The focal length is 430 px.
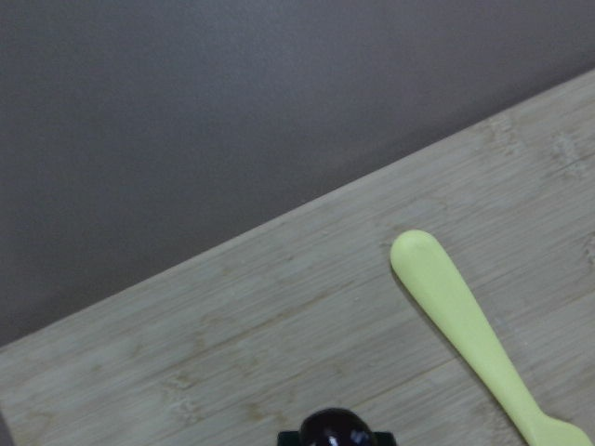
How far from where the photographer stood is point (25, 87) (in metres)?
0.204

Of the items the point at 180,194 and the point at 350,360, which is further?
the point at 180,194

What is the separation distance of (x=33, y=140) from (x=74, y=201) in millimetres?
35

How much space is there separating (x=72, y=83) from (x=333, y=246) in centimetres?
14.6

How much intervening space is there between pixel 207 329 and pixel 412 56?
0.158m

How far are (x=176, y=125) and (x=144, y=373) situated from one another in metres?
0.112

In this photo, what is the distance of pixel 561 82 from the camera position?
20.6cm

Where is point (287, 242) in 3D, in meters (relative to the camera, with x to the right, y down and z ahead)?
(-0.005, 0.009, 0.185)

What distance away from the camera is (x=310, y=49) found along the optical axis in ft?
0.676

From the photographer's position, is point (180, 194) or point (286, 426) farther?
point (180, 194)

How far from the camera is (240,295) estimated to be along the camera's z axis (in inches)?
7.21

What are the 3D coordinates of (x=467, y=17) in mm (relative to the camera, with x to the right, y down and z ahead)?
(81, -99, 208)

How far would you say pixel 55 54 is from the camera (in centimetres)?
20.5

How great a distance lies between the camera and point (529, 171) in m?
0.187

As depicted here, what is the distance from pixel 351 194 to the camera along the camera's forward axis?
0.186 m

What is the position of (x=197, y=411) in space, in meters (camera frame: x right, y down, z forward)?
(-0.042, 0.079, 0.180)

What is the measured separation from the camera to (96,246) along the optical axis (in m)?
0.200

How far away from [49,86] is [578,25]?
0.842 feet

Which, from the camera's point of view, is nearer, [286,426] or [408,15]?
[286,426]

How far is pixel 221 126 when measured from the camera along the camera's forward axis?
20.4 cm

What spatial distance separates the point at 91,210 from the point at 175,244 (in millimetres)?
42
